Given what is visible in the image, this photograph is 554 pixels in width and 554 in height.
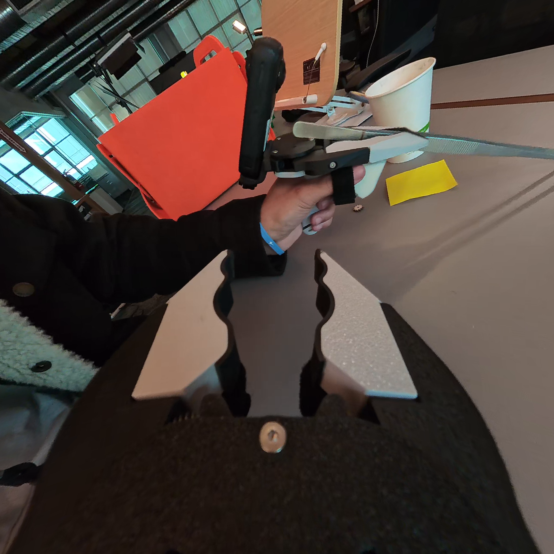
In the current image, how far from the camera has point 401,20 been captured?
0.965 metres

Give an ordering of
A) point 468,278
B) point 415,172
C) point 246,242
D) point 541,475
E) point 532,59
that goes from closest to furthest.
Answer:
point 541,475, point 468,278, point 246,242, point 415,172, point 532,59

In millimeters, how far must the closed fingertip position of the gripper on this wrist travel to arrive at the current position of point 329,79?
487

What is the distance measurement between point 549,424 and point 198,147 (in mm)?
762

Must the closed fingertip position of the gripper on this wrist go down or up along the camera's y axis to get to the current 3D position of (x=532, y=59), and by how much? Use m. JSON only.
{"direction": "up", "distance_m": 0.355}

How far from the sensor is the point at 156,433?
50mm

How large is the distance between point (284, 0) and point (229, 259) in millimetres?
697

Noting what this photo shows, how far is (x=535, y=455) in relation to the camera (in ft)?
0.442

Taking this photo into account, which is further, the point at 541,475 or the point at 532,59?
the point at 532,59

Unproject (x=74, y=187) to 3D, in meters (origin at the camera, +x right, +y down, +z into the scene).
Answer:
(-3.792, -1.676, 4.361)

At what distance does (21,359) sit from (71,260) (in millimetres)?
145

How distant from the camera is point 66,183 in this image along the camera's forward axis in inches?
168.74

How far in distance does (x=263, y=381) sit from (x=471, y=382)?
0.587ft

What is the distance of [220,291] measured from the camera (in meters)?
0.099

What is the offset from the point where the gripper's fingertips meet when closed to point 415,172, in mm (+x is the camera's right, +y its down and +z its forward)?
(211, -144, 199)

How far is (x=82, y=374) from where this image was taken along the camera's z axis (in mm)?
298

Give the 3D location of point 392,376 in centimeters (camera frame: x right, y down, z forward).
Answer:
(3.2, 2.8, 6.5)

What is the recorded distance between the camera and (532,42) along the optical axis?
0.609 m

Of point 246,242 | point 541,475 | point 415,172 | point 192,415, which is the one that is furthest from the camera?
point 415,172

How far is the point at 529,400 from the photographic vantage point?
150mm

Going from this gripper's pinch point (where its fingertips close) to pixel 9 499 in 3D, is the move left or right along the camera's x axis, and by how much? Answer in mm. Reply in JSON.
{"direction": "left", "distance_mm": 257}

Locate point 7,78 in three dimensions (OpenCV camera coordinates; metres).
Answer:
(-5.056, -3.718, 4.363)

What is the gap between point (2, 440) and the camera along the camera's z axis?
24.9 centimetres

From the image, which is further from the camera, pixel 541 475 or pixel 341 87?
pixel 341 87

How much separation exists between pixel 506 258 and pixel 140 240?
0.449m

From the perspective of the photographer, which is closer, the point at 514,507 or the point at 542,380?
the point at 514,507

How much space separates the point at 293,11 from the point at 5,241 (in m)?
0.659
